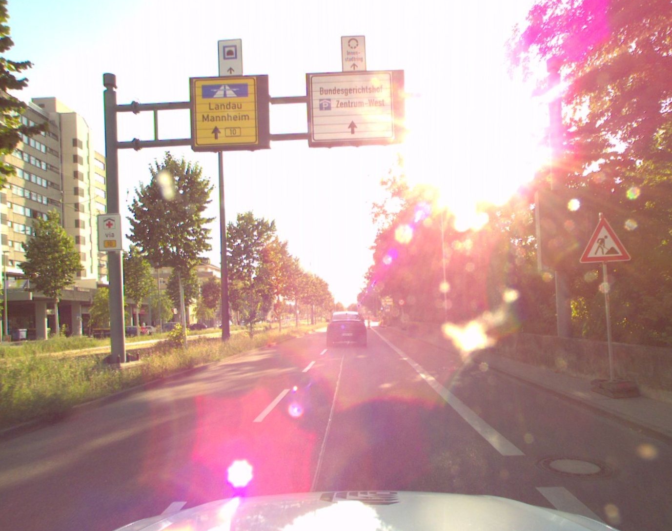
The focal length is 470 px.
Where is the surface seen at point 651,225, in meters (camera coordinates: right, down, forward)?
(8.40, -1.04, 12.46)

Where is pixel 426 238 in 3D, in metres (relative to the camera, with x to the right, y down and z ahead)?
(5.98, -1.67, 31.40)

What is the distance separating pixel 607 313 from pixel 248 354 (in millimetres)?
13519

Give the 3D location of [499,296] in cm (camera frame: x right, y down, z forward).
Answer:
(708, 137, 2014)

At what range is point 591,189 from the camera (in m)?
11.3

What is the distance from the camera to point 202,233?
57.8 ft

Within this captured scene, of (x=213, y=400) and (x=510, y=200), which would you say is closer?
(x=213, y=400)

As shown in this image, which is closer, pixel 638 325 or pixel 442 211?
pixel 638 325

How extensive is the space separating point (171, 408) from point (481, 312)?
1625 centimetres

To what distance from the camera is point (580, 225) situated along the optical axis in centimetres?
1120

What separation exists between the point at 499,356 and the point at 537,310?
4.87m

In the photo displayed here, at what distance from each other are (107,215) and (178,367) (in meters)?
4.27

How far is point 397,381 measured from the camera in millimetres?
10526

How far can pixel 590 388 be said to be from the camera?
315 inches

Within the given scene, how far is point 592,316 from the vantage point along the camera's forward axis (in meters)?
10.5

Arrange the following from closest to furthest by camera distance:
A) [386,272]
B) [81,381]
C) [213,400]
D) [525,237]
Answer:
[213,400], [81,381], [525,237], [386,272]

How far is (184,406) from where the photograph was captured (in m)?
8.10

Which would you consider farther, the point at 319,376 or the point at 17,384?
the point at 319,376

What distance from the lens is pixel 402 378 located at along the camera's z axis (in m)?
10.9

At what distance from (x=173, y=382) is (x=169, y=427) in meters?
4.84

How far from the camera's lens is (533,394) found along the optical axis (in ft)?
27.4

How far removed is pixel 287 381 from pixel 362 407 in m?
3.54

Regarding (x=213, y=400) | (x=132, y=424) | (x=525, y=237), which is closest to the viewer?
(x=132, y=424)
